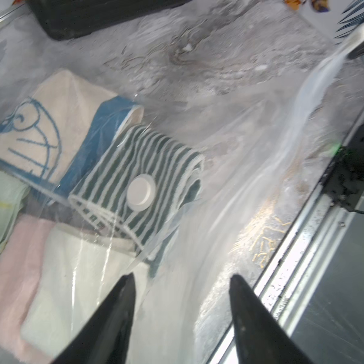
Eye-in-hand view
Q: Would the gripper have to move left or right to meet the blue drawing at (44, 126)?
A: left
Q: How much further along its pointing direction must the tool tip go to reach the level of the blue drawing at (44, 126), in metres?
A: 0.31
